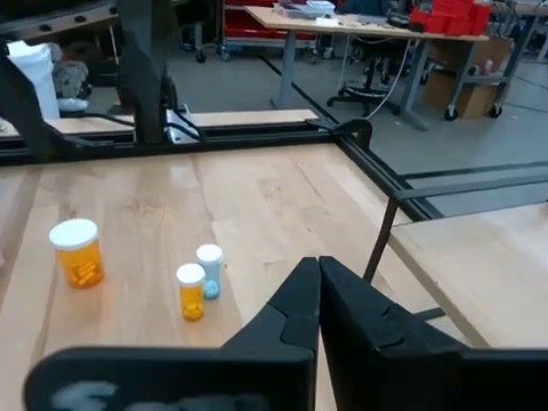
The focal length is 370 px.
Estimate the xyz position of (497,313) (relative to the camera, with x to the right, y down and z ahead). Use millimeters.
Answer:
(146, 70, 237)

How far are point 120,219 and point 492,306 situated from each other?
1.466 feet

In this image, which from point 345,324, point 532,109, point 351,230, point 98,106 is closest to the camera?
point 345,324

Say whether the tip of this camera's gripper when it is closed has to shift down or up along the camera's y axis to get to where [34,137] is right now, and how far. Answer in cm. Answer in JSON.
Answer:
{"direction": "up", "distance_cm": 5.5}

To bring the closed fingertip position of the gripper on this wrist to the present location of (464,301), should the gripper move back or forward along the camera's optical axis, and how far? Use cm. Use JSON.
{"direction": "forward", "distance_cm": 13.4}

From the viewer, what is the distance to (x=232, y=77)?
3.748 metres

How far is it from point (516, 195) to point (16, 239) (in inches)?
104.96

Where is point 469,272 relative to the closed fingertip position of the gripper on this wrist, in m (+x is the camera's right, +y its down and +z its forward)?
(0.131, 0.030, 0.157)

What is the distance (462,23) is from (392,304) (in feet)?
10.475

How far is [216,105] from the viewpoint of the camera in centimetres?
306.2

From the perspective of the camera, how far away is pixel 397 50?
3011 mm

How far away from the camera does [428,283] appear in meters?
0.261

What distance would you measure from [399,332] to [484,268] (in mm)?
251

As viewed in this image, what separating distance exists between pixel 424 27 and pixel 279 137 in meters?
2.503

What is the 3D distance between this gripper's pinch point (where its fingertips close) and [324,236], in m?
0.416

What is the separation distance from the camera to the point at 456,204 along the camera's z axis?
218.1 centimetres

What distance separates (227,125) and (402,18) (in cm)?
260.8

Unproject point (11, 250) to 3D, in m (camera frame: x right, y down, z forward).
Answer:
(-0.314, 0.054, 0.444)

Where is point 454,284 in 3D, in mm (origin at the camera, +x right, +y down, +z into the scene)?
(127, 55, 255)

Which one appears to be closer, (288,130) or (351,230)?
(351,230)

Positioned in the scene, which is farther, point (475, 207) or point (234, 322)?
point (475, 207)

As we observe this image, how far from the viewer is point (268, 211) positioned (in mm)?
557

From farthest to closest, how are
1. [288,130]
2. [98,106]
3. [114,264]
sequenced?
[98,106] → [288,130] → [114,264]

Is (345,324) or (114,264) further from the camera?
(114,264)

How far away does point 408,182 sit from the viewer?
236.6cm

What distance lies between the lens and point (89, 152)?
62.1 centimetres

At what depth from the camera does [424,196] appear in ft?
0.945
